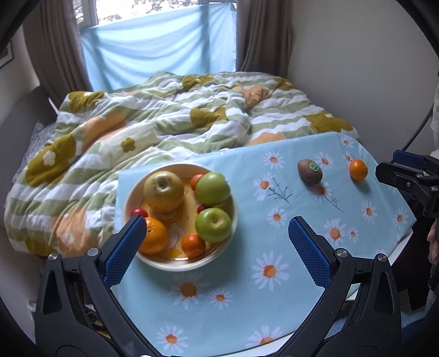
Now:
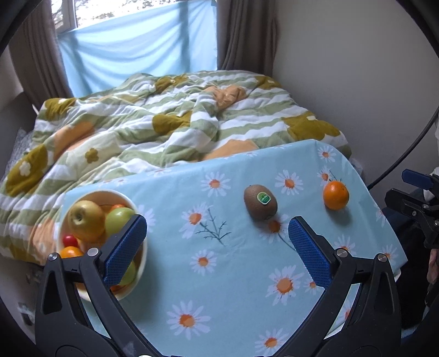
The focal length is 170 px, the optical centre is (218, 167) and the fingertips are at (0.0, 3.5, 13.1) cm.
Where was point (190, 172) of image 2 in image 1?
[252, 151]
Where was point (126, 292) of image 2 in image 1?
[223, 248]
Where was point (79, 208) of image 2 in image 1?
[163, 176]
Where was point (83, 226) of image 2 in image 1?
[169, 193]
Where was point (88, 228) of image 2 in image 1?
[172, 196]
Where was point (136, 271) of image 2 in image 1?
[231, 226]
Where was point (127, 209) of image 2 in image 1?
[218, 174]
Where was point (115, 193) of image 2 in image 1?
[195, 165]
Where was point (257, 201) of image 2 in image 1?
[309, 169]
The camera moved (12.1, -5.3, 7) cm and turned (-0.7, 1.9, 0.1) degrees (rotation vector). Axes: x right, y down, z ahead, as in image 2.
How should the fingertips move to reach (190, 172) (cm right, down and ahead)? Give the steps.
Match in image 1: (252, 151)
Lens distortion: small
With the camera's turn undone = (252, 151) rotated by (0.7, -1.9, -0.1) degrees = (246, 149)
Disparity in x = 246 - 190 = 56 px
Pixels from centre = 246 - 218 = 28 px
Depth = (focal length * move right - pixels from centre * move ahead) / disparity = (170 * 12.1 - 28 * 7) / 56 = (2057 - 196) / 56 = 1861 / 56 = 33.2 cm
Right of the camera = (x - centre x) * depth / focal length = (190 - 218) * 33.2 / 170 = -5.5 cm
Down from the camera = (y - centre y) * depth / focal length = (172 - 167) * 33.2 / 170 = 1.0 cm
From the fingertips = (right, down, depth) - fingertips = (-5.5, 1.0, 33.2) - (0.0, 3.5, 13.1) = (-5.5, -2.5, 20.1) cm
If I closed now, would that point be between the fingertips? no
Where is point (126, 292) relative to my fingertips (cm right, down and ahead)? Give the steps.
Match in image 1: (223, 248)
Lens distortion: too large to triangulate
Depth by eye ~ 15.5 cm
Right of the camera ~ -12.3 cm
Down from the camera ~ 16.7 cm
From the fingertips = (right, down, depth) - fingertips = (-12.3, 16.7, 15.5) - (0.0, 3.5, 13.1) = (-12.3, 13.2, 2.4) cm
If I closed now, would that point be between the fingertips? no
